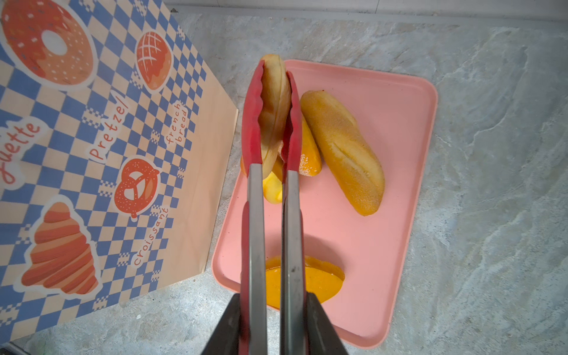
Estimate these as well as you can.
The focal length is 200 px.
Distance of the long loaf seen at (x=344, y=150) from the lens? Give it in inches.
I'd estimate 10.6 in.

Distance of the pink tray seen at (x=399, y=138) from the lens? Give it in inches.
I'd estimate 12.1 in.

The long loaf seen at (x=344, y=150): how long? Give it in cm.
It's about 18.4 cm long.

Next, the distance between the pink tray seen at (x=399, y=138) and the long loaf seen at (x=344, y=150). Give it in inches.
Close to 4.3 in.

